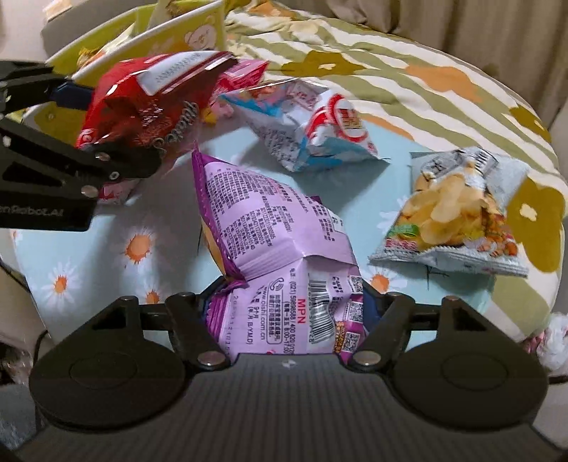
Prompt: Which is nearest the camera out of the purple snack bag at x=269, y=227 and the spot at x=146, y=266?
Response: the purple snack bag at x=269, y=227

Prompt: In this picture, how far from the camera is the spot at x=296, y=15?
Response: 39.5 in

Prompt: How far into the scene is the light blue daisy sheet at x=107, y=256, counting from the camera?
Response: 7.7 in

